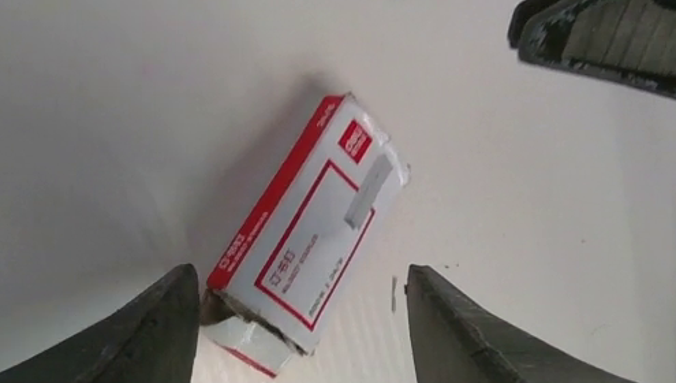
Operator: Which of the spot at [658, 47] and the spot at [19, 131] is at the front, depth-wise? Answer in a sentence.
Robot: The spot at [19, 131] is in front.
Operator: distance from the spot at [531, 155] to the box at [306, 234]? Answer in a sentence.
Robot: It's about 13.7 centimetres.
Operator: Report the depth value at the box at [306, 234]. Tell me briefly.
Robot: Estimated at 16.4 centimetres.
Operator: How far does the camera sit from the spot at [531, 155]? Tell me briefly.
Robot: Roughly 26.1 centimetres from the viewpoint.
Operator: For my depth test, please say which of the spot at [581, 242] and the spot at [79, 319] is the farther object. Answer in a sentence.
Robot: The spot at [581, 242] is the more distant one.
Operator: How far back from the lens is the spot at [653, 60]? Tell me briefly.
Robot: Around 16.6 centimetres.
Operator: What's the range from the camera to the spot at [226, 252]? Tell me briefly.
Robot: 16.3 centimetres or so.
